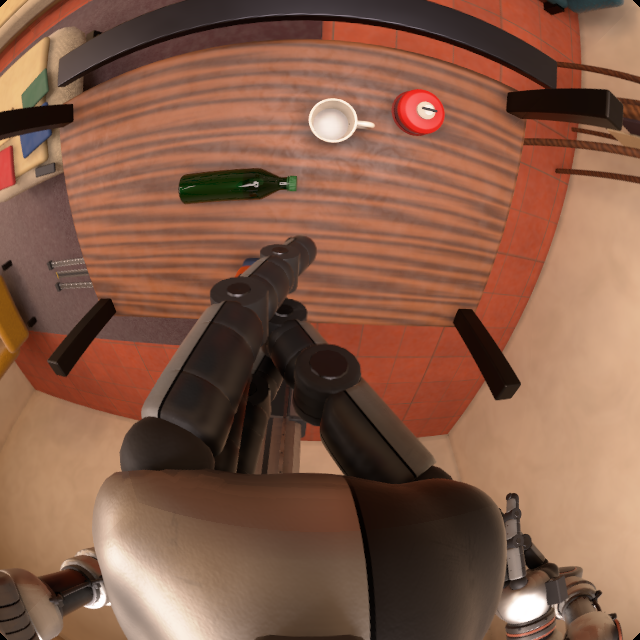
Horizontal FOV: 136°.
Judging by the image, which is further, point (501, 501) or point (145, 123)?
point (501, 501)

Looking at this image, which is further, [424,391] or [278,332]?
[424,391]

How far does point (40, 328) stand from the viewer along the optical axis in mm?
1735

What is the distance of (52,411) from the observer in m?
2.36

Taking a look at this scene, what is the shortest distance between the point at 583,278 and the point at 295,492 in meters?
1.95

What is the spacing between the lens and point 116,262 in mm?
594

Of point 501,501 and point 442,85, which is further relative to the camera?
point 501,501

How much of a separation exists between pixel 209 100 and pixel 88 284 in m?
1.84

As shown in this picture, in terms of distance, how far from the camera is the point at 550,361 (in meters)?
1.37

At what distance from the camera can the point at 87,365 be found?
205.6 centimetres

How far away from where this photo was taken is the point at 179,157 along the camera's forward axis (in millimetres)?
455

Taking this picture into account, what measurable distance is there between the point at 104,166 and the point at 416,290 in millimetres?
866

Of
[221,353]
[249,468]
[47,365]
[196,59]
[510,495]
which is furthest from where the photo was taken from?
[47,365]

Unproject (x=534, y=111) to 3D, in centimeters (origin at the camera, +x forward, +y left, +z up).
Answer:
(29.3, -42.2, 41.0)

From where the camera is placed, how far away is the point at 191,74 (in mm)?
343

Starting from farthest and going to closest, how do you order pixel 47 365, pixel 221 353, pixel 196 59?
pixel 47 365 → pixel 196 59 → pixel 221 353

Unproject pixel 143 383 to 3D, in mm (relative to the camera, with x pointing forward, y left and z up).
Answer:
(2165, 1700, -612)

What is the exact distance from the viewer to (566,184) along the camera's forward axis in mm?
1077

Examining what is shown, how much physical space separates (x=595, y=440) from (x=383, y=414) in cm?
188.2

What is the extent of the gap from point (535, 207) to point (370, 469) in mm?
1918

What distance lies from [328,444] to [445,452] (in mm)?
3200

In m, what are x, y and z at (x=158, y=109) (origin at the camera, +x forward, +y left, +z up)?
(0.379, 0.347, 0.452)

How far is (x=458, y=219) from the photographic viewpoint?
21.54 inches
